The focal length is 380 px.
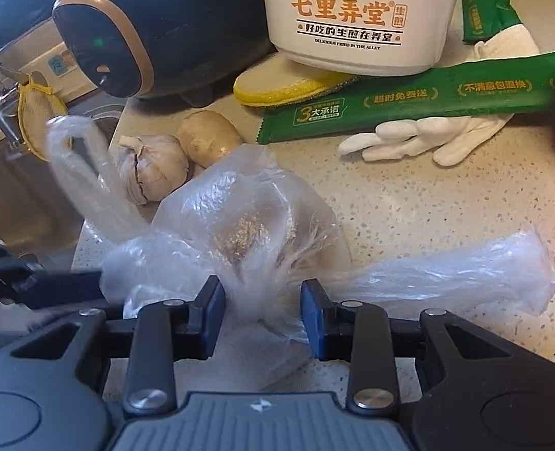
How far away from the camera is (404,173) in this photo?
0.681 ft

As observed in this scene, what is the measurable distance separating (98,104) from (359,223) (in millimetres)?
418

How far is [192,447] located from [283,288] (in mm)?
86

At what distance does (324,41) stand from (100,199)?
0.463 feet

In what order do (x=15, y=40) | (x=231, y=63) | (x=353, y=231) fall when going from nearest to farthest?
(x=353, y=231) → (x=231, y=63) → (x=15, y=40)

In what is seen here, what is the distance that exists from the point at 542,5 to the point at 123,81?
433 millimetres

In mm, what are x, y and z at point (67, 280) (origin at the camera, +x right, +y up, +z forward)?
(-104, -29, 170)

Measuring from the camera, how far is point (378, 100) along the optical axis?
0.22m

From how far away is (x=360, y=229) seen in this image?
19.4cm

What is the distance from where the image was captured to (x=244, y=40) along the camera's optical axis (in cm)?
27.5

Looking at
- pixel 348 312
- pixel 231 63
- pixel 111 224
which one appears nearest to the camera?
pixel 348 312

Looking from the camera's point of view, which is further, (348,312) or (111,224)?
(111,224)

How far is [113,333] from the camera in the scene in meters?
0.08

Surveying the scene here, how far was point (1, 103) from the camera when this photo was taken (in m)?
0.44

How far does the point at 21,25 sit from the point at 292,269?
26.15 inches

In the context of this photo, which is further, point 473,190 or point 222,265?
point 473,190

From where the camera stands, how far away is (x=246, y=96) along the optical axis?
0.27 meters

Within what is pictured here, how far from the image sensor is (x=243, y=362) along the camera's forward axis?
5.39 inches

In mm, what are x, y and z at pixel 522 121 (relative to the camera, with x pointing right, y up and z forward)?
(157, 62, 201)

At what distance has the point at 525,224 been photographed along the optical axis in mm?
162

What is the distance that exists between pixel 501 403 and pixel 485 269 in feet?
0.29

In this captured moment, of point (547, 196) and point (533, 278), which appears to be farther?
point (547, 196)

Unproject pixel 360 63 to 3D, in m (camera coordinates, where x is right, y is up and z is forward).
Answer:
(0.046, 0.087, 0.192)
